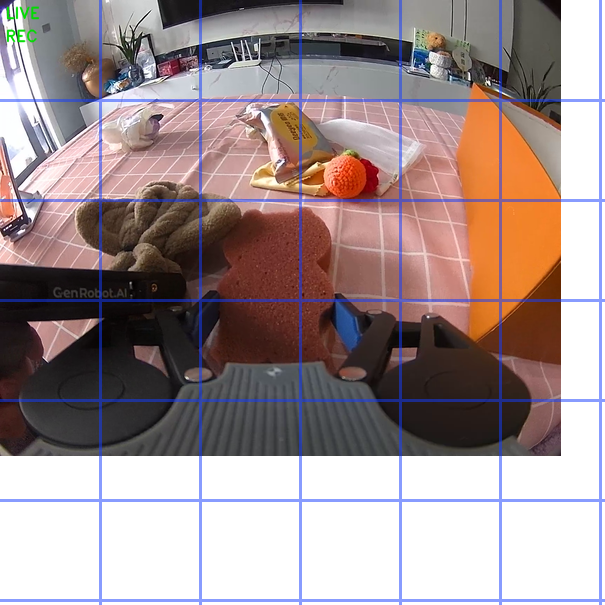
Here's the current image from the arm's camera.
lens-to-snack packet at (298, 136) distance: 27.7 cm.
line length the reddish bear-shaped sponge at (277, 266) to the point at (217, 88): 164.2 cm.
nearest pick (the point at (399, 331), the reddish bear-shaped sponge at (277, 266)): The point at (399, 331).
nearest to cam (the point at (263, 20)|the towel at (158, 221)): The towel at (158, 221).
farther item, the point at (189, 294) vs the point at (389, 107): The point at (389, 107).
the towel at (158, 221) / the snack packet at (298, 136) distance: 17.8 cm.
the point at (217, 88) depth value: 143.6 cm.
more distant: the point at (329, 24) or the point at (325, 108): The point at (329, 24).
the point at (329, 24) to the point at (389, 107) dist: 127.9 cm.
